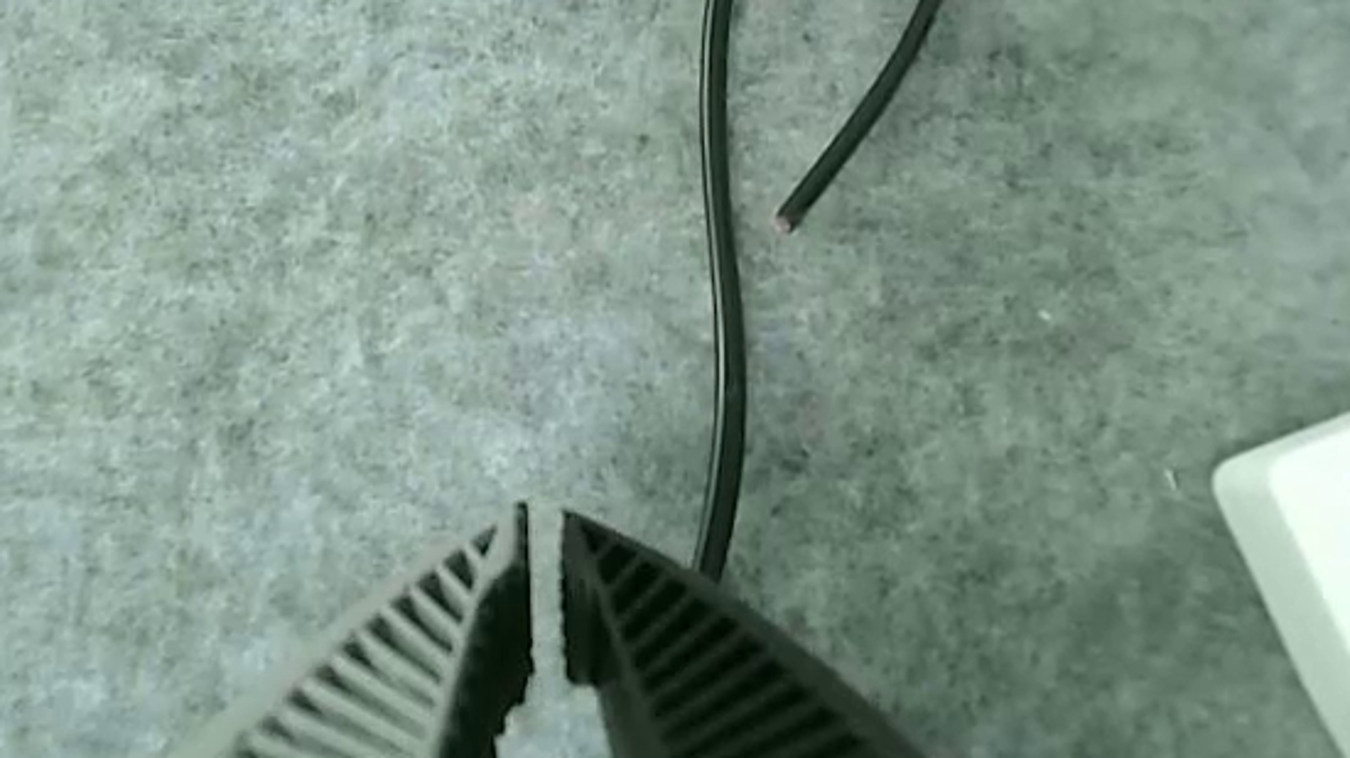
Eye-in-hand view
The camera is 15 centimetres above the tabletop.
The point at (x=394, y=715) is 6 centimetres above the tabletop.
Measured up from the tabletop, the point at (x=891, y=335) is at 0 centimetres.
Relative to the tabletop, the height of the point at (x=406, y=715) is 6 centimetres.
